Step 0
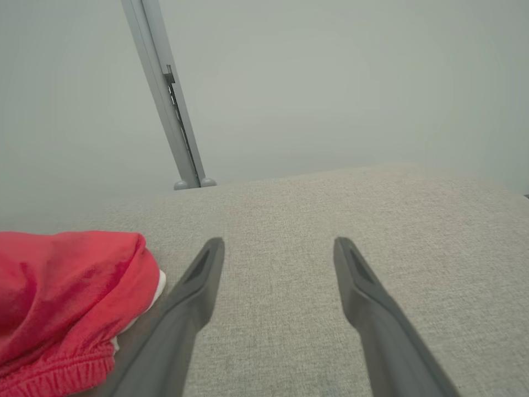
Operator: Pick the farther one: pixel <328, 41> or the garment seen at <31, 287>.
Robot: Pixel <328, 41>.
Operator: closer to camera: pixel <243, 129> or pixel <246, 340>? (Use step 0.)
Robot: Pixel <246, 340>.
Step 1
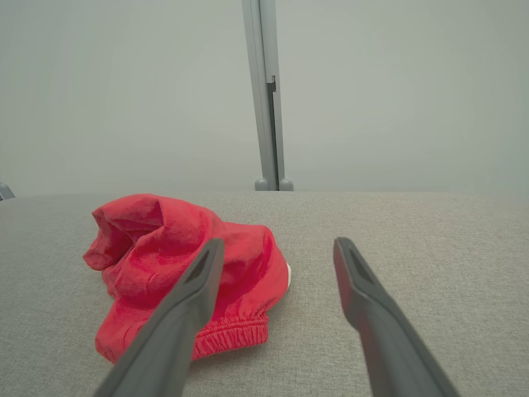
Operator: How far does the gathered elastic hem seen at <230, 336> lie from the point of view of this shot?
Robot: 0.183 m.
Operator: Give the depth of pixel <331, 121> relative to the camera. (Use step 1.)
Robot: 0.684 m.
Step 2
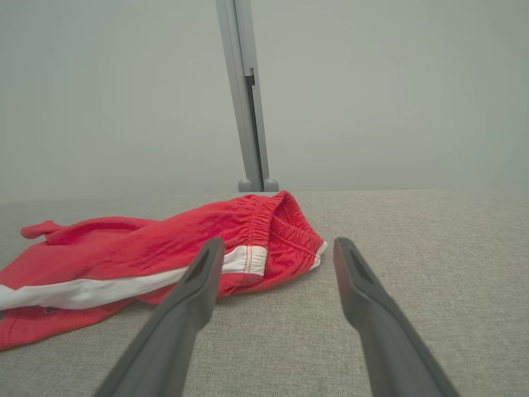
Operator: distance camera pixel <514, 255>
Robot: 0.245 m.
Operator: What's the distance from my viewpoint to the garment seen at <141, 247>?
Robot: 0.211 m.
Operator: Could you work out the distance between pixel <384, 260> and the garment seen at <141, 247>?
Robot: 0.216 m.
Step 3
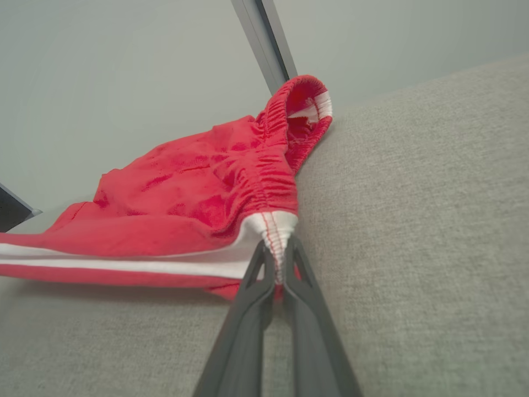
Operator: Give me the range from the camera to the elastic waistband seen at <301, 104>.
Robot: 0.224 m.
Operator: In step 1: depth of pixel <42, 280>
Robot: 0.299 m.
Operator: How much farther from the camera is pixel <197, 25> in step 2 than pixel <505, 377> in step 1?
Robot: 0.429 m.
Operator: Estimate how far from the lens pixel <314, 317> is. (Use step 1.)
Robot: 0.226 m.
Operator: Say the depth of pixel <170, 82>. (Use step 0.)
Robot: 0.629 m.
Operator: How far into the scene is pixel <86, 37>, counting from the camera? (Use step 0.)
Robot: 0.576 m.
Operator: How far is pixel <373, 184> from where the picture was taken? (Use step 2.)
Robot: 0.698 m.
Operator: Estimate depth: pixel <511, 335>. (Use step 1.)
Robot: 0.197 m.
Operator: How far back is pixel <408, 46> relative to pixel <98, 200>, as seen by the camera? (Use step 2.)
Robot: 0.086 m.
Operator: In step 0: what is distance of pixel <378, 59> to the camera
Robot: 0.602 m.
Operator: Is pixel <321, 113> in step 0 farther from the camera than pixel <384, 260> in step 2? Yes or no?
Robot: Yes.
